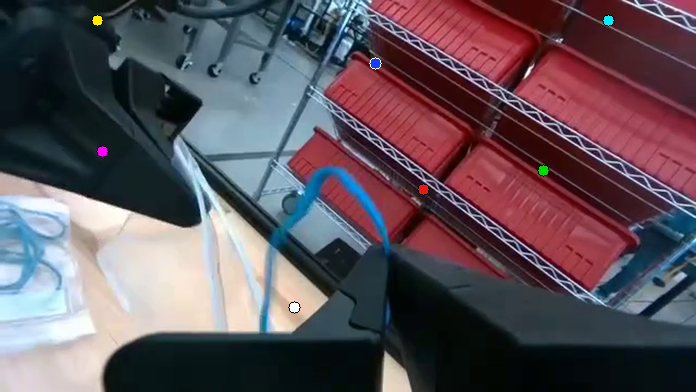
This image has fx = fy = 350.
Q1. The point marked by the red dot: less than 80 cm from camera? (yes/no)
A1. No.

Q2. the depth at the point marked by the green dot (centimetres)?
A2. 115.2 cm.

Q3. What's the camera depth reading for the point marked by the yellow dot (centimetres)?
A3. 14.3 cm.

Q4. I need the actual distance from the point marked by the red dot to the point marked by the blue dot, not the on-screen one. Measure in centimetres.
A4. 51.2 cm.

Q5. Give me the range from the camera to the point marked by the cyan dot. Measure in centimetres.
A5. 94.2 cm.

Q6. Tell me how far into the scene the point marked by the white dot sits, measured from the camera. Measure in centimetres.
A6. 38.9 cm.

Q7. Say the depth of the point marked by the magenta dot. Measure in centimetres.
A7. 12.7 cm.

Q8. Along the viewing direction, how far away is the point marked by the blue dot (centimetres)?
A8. 132.9 cm.

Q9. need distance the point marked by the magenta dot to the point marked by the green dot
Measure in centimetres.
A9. 126.1 cm.

